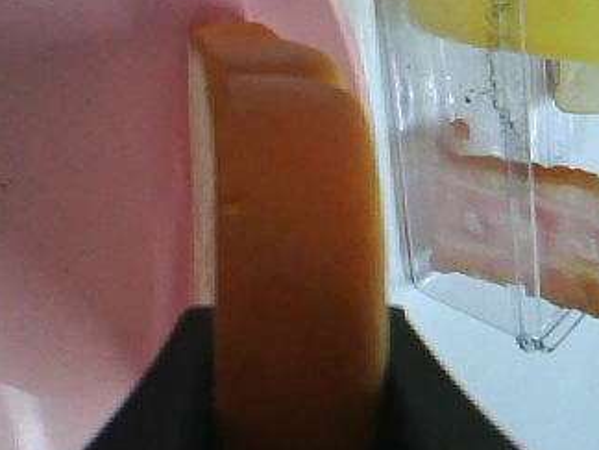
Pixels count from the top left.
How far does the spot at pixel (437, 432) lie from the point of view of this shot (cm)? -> Approximately 8.9 cm.
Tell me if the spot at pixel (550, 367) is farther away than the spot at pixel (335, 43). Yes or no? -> Yes.
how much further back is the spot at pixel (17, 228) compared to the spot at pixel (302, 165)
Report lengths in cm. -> Approximately 9.6 cm.
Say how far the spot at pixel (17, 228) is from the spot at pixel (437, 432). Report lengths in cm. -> Approximately 12.7 cm.
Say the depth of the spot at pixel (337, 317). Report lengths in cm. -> Approximately 9.4 cm.
